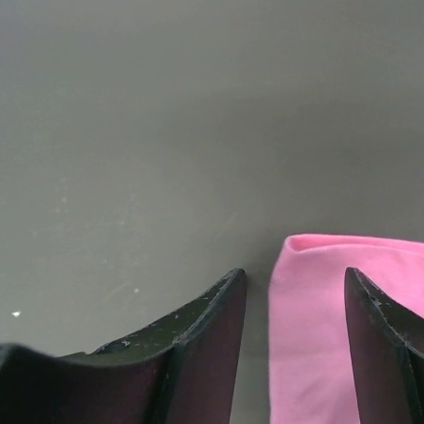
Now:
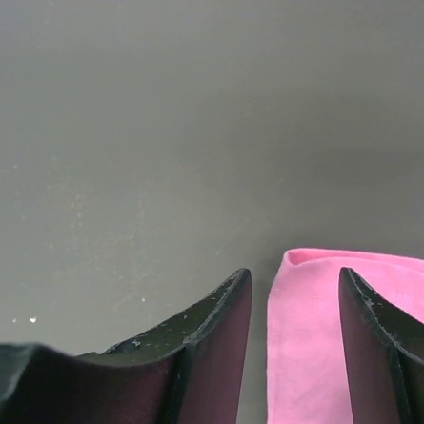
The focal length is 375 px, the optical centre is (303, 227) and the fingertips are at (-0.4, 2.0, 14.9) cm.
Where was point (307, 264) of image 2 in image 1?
[310, 251]
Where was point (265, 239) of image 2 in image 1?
[262, 228]
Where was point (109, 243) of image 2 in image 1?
[97, 230]
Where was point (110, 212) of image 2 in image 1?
[98, 196]
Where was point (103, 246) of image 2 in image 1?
[91, 233]
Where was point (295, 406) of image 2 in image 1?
[300, 400]
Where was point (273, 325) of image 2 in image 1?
[275, 316]
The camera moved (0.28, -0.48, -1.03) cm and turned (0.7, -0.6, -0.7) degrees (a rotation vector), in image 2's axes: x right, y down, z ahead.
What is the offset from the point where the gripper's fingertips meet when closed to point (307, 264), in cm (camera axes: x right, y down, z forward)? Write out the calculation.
Match in image 1: (310, 251)
Lens distortion: small
Corrected for the turn = (310, 251) rotated by (-0.7, 0.6, 0.7) degrees = (314, 256)
Disparity in y = 256 − 264 = -8 px, too small to triangulate
Depth ≈ 16.2 cm
Right of the camera = (x − centre x) × depth ÷ focal length = (307 − 303) × 16.2 ÷ 375 = 0.2 cm
Down from the camera = (y − centre y) × depth ÷ focal length = (264 − 227) × 16.2 ÷ 375 = 1.6 cm
From the fingertips = (right, down, depth) − fingertips = (0.2, 1.6, 16.2) − (-0.4, 2.0, 14.9) = (0.6, -0.4, 1.3) cm
If I closed now, would that point be between the fingertips? maybe
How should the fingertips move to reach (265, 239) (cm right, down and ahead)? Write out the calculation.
Match in image 1: (262, 228)
Lens distortion: small
Corrected for the turn = (262, 228) rotated by (-0.7, 0.6, 0.7) degrees = (266, 232)
Disparity in y = 232 − 239 = -7 px, too small to triangulate
Depth ≈ 16.2 cm
Right of the camera = (x − centre x) × depth ÷ focal length = (265 − 303) × 16.2 ÷ 375 = -1.6 cm
Down from the camera = (y − centre y) × depth ÷ focal length = (239 − 227) × 16.2 ÷ 375 = 0.5 cm
From the fingertips = (right, down, depth) − fingertips = (-1.6, 0.5, 16.2) − (-0.4, 2.0, 14.9) = (-1.2, -1.5, 1.3) cm
If I closed now, would that point be between the fingertips? no
